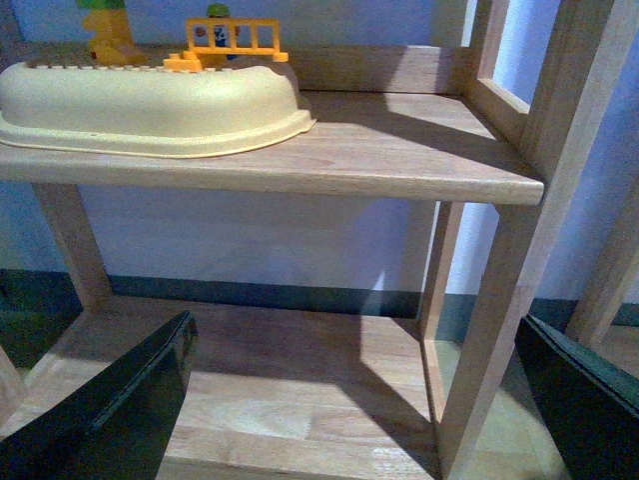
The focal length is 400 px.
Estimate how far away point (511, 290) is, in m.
0.309
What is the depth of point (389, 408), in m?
0.567
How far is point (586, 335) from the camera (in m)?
0.711
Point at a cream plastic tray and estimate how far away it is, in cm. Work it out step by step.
Location: (150, 101)
Opposite edges: (156, 67), (157, 156)
Span in pixels = sqrt((157 - 156)^2 + (156 - 67)^2) = 89 px
Physical span ≈ 6.8 cm
Distance = focal length * physical span / span in pixels = 400 * 6.8 / 89 = 30.6 cm
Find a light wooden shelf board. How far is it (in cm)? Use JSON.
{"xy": [399, 161], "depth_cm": 29.3}
